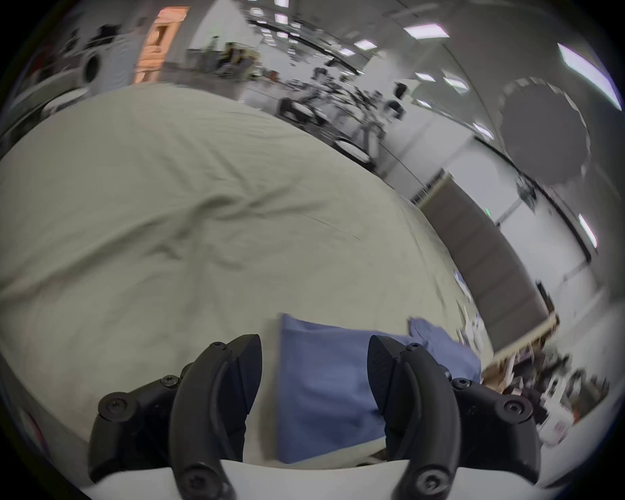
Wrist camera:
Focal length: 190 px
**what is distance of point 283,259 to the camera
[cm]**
25.5

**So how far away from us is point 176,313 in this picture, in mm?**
138

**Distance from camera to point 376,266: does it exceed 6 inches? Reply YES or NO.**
YES

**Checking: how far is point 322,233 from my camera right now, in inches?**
13.6

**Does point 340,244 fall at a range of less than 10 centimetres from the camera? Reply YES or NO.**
NO

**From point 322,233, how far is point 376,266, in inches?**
5.4

